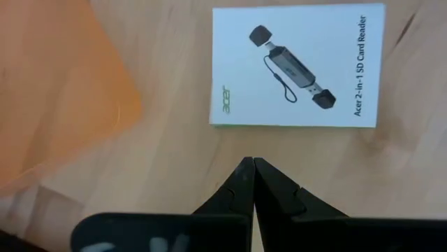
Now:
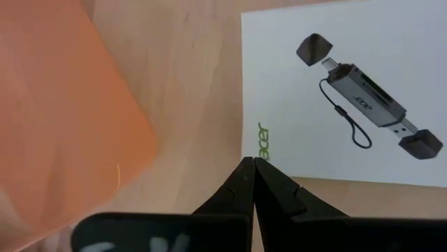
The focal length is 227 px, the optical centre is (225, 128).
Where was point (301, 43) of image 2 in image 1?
[252, 31]
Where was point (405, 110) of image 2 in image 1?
[315, 76]
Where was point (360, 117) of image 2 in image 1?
[289, 81]
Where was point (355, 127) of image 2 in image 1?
[287, 88]
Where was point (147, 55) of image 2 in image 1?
[136, 35]
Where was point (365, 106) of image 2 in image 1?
[292, 74]
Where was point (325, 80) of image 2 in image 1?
[267, 56]
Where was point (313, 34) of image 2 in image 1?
[259, 25]
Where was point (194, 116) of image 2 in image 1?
[173, 84]
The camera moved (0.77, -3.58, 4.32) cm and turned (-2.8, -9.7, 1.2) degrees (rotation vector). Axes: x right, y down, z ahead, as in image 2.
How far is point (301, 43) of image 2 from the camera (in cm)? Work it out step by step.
In image 1: (252, 31)
Lens distortion: small
Corrected for the turn = (252, 31) rotated by (2.8, 9.7, -1.2) degrees = (291, 13)
Shift in y = 13 − 43 = -30 px
Pixels from centre = 13 − 128 = -115 px
Depth = (focal length × move down − pixels from centre × move ahead) / shift = (227 × (-3.58) − (-115) × 4.32) / (-30) = (-812.66 − (-496.8)) / (-30) = -315.86 / (-30) = 10.5 cm
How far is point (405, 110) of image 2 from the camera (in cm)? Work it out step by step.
In image 1: (315, 76)
Lens distortion: small
Corrected for the turn = (315, 76) rotated by (2.8, 9.7, -1.2) degrees = (363, 56)
Shift in y = 56 − 110 = -54 px
Pixels from centre = 56 − 128 = -72 px
Depth = (focal length × move down − pixels from centre × move ahead) / shift = (227 × (-3.58) − (-72) × 4.32) / (-54) = (-812.66 − (-311.04)) / (-54) = -501.62 / (-54) = 9.3 cm
